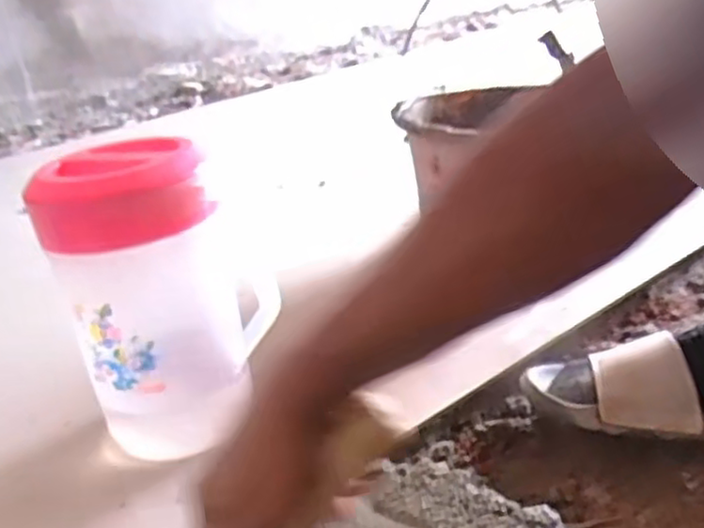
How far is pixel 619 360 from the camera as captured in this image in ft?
1.934

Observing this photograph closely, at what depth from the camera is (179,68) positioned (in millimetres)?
2704

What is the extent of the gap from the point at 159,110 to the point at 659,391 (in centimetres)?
222.5

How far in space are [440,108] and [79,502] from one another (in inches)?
27.40

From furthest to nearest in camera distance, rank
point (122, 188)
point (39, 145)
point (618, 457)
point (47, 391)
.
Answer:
point (39, 145)
point (47, 391)
point (618, 457)
point (122, 188)

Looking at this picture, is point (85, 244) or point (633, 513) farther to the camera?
point (633, 513)

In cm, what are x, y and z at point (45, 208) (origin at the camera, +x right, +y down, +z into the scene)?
(-23.2, -4.2, 49.5)

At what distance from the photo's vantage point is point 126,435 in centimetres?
59.8

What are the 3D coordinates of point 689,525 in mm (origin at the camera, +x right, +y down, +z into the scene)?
(256, 199, 521)

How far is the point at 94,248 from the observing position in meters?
0.493

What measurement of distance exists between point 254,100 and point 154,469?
2080 mm

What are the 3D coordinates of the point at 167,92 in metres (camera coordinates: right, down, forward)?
(-0.755, -0.702, 2.700)

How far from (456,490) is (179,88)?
2.501 meters

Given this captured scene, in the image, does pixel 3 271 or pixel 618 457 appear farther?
pixel 3 271

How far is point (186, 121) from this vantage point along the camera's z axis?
7.631ft

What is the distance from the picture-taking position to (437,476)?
54.1cm

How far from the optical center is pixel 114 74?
2.580m

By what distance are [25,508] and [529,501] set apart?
424mm

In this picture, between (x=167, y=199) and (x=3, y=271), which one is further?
(x=3, y=271)

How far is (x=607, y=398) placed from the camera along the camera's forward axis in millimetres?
573

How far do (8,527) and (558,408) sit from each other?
1.523ft

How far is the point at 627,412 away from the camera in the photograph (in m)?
0.569

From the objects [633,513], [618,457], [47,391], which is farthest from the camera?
[47,391]
